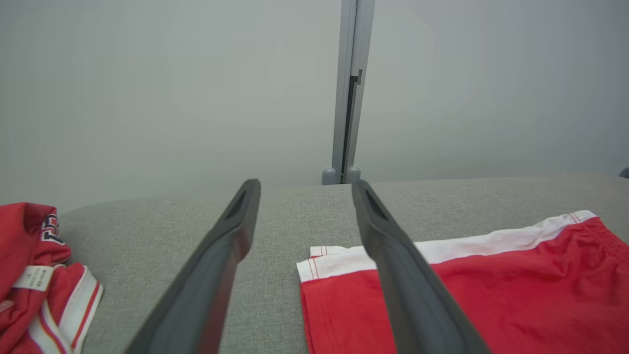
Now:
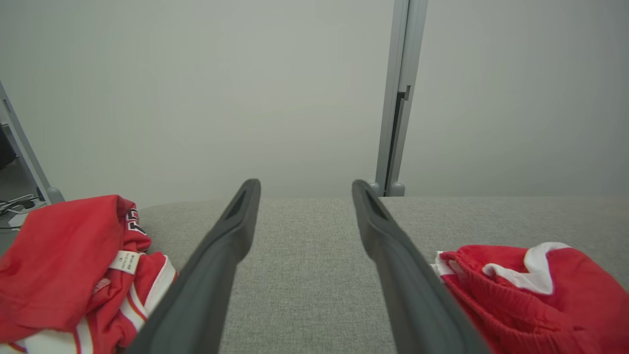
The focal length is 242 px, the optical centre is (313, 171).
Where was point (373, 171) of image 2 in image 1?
[329, 157]
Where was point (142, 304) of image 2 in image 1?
[56, 323]
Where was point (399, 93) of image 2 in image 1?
[351, 77]
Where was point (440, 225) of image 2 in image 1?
hidden
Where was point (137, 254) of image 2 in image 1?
[51, 268]
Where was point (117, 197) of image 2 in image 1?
[25, 205]
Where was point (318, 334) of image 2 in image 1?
[245, 339]
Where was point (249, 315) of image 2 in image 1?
hidden
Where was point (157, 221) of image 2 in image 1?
[85, 225]
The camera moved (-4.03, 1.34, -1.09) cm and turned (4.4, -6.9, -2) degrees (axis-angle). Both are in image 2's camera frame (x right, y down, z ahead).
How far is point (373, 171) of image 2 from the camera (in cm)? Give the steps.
Match in image 1: (329, 157)
Lens distortion: small
With the camera's turn undone = (329, 157) rotated by (-4.4, 6.9, 2) degrees = (359, 177)
Shift in x = 359 - 373 = -14 px
Pixels from centre = 359 - 313 = 46 px
Depth = (focal length * move right - pixels from centre * move ahead) / shift = (242 * (-4.03) - 46 * (-1.09)) / (-14) = (-975.26 - (-50.14)) / (-14) = -925.12 / (-14) = 66.1 cm
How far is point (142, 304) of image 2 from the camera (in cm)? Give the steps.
Match in image 1: (56, 323)
Lens distortion: too large to triangulate
Estimated depth ~ 21.3 cm
